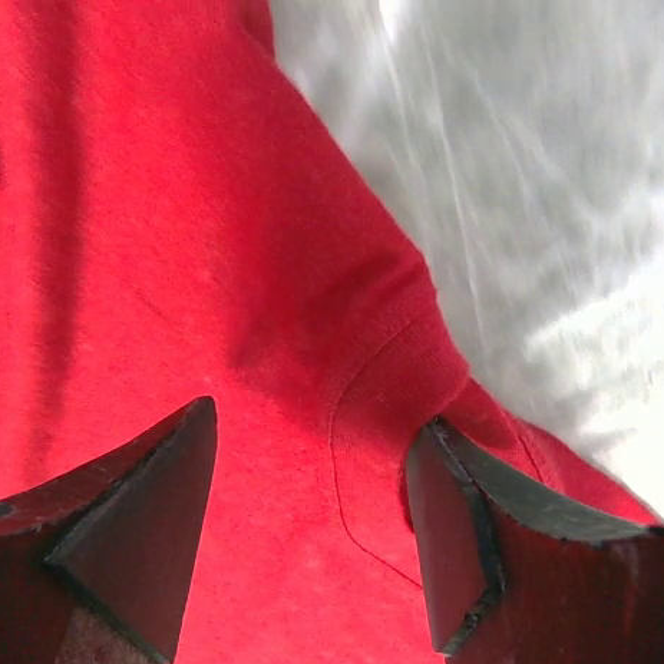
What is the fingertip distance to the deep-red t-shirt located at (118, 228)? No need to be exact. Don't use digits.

Seven centimetres.

